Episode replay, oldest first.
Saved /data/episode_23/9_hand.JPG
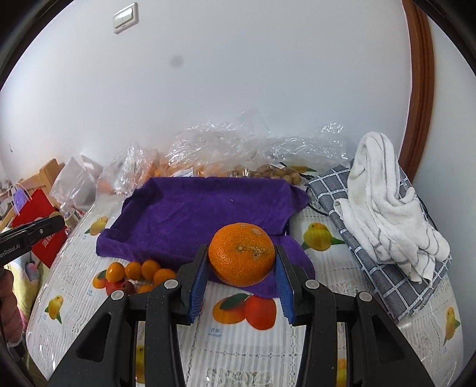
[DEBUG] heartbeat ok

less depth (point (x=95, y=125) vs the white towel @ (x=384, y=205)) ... the white towel @ (x=384, y=205)
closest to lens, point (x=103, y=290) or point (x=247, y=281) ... point (x=247, y=281)
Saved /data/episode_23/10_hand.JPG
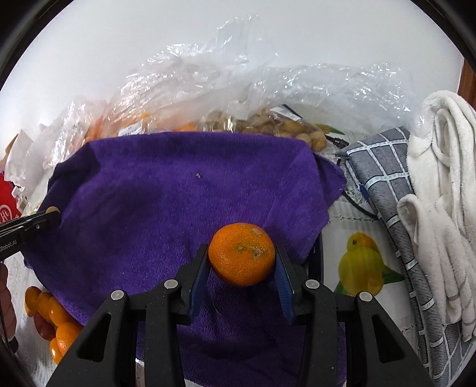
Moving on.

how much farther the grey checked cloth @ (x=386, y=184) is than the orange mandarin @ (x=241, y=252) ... 3.7cm
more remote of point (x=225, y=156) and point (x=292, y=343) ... point (x=225, y=156)
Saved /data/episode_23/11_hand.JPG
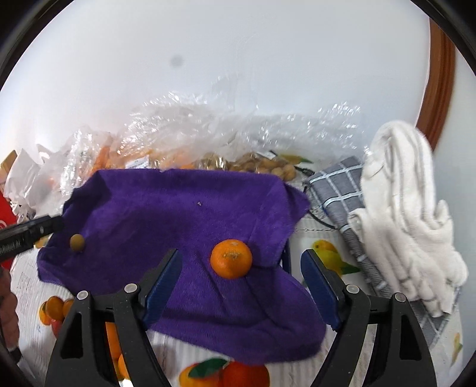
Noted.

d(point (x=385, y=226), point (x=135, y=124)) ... 42.0cm
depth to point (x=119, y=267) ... 17.8cm
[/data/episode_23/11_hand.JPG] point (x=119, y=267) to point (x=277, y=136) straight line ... 26.2cm
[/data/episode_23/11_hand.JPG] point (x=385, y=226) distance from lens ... 16.5cm
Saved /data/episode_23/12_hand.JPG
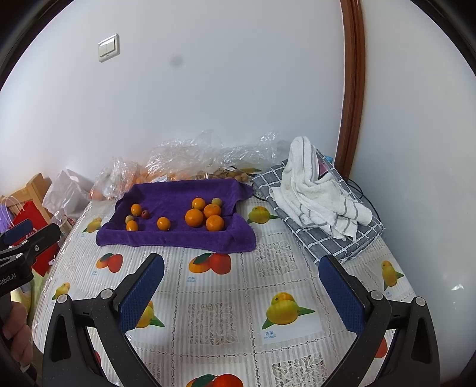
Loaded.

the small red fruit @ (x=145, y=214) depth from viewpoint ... 42.6cm
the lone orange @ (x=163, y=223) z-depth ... 39.2cm
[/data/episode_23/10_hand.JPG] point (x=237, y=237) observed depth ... 10.7cm
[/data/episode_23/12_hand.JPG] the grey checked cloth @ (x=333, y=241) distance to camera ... 33.7cm
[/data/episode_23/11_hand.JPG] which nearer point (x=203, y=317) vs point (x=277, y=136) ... point (x=203, y=317)
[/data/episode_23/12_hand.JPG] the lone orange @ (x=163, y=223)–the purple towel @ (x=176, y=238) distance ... 6.0cm
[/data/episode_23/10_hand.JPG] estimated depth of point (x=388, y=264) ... 12.3cm
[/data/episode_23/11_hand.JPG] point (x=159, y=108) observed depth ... 27.3cm
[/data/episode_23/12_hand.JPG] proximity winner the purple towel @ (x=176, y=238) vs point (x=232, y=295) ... point (x=232, y=295)
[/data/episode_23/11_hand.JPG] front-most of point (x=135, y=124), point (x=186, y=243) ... point (x=186, y=243)
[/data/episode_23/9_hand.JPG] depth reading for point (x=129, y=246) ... 25.8cm
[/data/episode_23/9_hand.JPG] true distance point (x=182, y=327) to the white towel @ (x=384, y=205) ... 33.4cm
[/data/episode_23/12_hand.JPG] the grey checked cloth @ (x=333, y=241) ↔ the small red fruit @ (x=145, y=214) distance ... 44.8cm
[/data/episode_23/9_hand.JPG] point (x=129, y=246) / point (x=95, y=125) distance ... 53.9cm
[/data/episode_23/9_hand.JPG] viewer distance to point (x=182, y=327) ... 19.3cm
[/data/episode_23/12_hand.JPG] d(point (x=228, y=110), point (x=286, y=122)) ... 19.3cm
